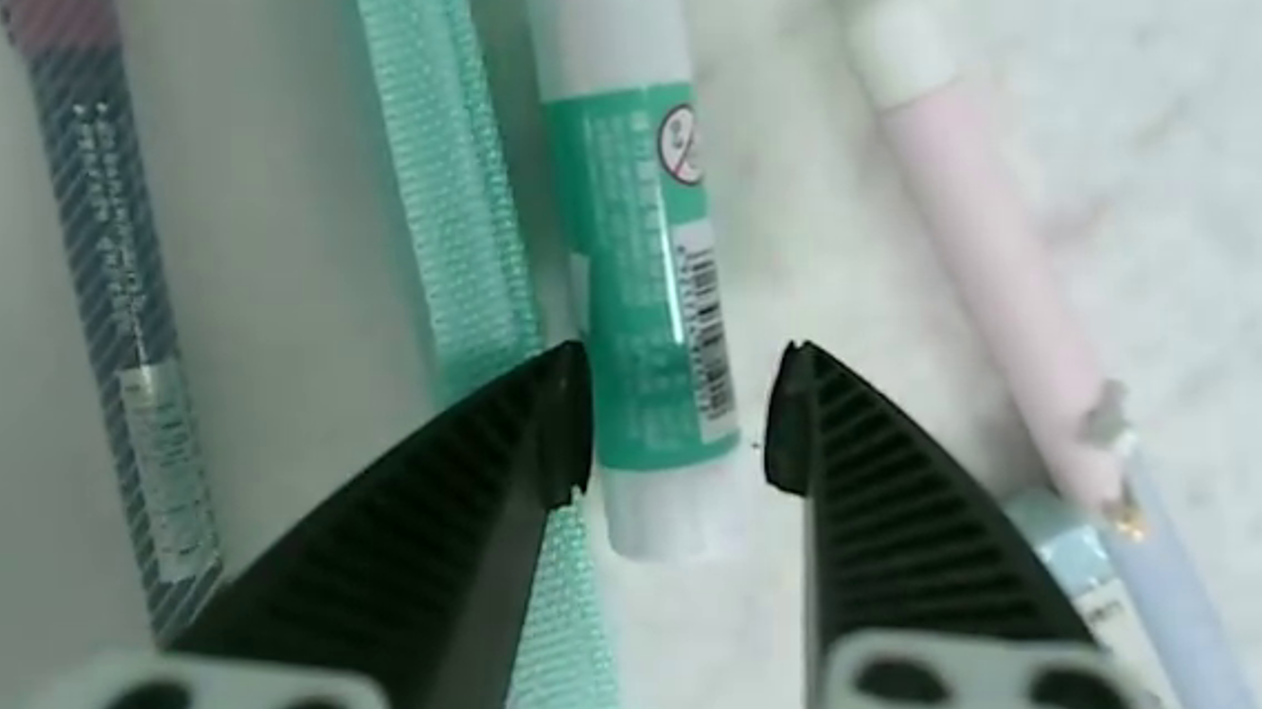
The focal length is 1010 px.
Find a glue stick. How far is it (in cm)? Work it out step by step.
Pixel: (634, 212)
Endpoints: (567, 248), (712, 226)
Apparent size = sqrt((712 - 567)^2 + (248 - 226)^2) = 147 px
True size: about 2.1 cm
Depth = focal length * true size / apparent size = 1010 * 2.1 / 147 = 14.4 cm
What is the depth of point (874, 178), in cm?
15.7
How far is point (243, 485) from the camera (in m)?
0.155
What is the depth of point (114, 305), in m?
0.147
